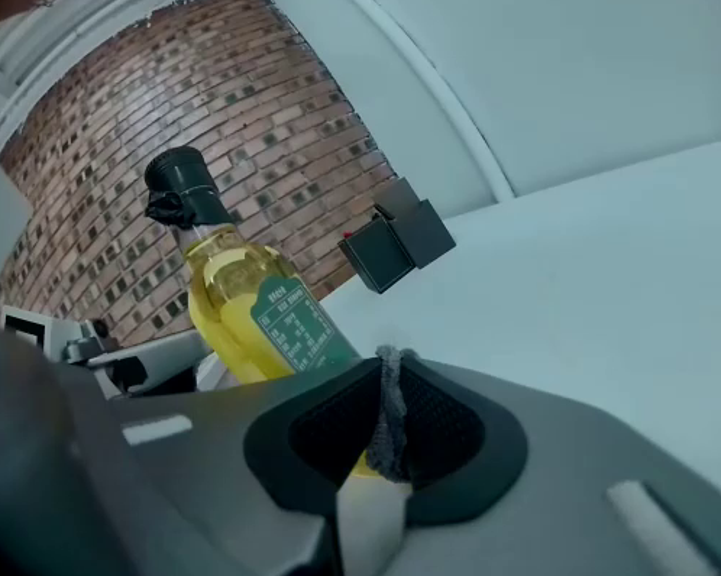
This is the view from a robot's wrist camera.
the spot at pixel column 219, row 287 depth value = 9 cm
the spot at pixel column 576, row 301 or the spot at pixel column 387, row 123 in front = The spot at pixel column 576, row 301
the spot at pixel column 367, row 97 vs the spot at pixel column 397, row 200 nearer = The spot at pixel column 397, row 200
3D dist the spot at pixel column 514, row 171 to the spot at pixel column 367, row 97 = 54 cm
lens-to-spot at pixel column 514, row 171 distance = 34 cm
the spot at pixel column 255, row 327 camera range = 9 cm
